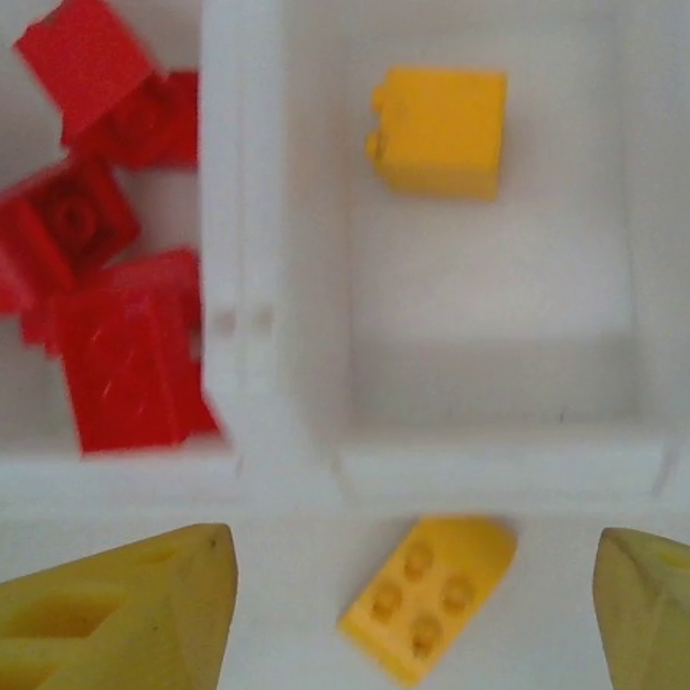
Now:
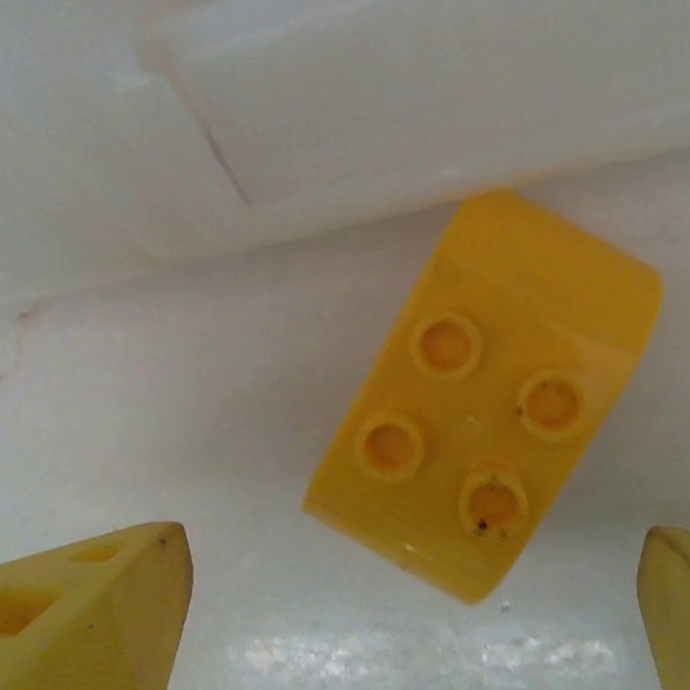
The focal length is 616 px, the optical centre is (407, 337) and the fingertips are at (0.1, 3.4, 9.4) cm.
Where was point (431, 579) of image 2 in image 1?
[392, 671]
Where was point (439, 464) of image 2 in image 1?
[404, 618]
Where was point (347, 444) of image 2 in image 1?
[362, 607]
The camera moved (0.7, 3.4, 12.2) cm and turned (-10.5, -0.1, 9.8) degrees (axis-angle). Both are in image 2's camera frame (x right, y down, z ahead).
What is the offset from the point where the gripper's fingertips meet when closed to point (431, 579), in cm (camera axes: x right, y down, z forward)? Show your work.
Match in image 1: (392, 671)
Lens distortion: too large to triangulate
Estimated depth ≈ 9.2 cm
Right of the camera = (x − centre x) × depth / focal length = (431 − 407) × 9.2 / 616 = 0.4 cm
Down from the camera = (y − centre y) × depth / focal length = (579 − 337) × 9.2 / 616 = 3.6 cm
From the fingertips = (right, down, depth) − fingertips = (0.4, 3.6, 9.2) − (0.1, 3.4, 9.4) = (0.3, 0.2, -0.2) cm
Between the fingers? yes
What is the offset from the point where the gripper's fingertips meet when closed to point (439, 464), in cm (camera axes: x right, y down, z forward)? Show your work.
Match in image 1: (404, 618)
Lens distortion: small, but the parallax is too slight for a reliable depth
Estimated depth ≈ 8.7 cm
Right of the camera = (x − centre x) × depth / focal length = (439 − 407) × 8.7 / 616 = 0.5 cm
Down from the camera = (y − centre y) × depth / focal length = (464 − 337) × 8.7 / 616 = 1.8 cm
From the fingertips = (right, down, depth) − fingertips = (0.5, 1.8, 8.7) − (0.1, 3.4, 9.4) = (0.4, -1.6, -0.7) cm
Between the fingers? maybe
